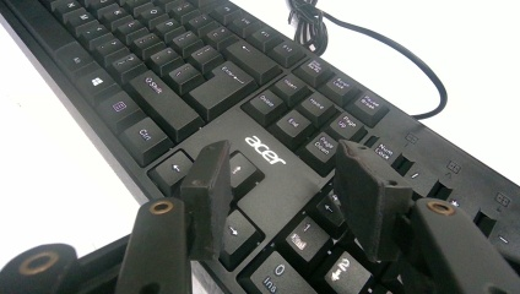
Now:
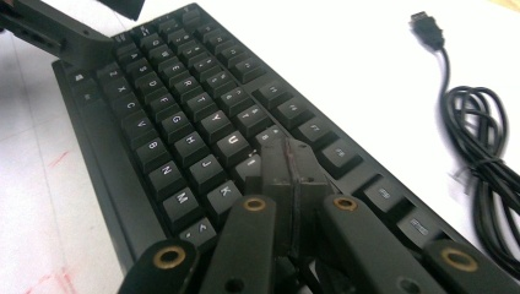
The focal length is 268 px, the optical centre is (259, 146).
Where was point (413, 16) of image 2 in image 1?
out of view
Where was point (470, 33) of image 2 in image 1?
out of view
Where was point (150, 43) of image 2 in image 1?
out of view
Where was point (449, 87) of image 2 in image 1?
out of view
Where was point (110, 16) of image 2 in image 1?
out of view
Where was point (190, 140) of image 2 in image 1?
out of view
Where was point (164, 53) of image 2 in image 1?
out of view
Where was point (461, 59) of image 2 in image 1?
out of view
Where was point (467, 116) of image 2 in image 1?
out of view
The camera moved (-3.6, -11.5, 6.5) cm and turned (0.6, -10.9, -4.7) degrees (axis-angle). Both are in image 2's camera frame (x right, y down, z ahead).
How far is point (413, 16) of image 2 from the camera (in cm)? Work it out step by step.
Match in image 1: out of view, so can't triangulate
Estimated depth ≈ 23.1 cm
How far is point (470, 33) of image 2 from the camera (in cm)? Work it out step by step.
Match in image 1: out of view, so can't triangulate
Estimated depth ≈ 22.3 cm
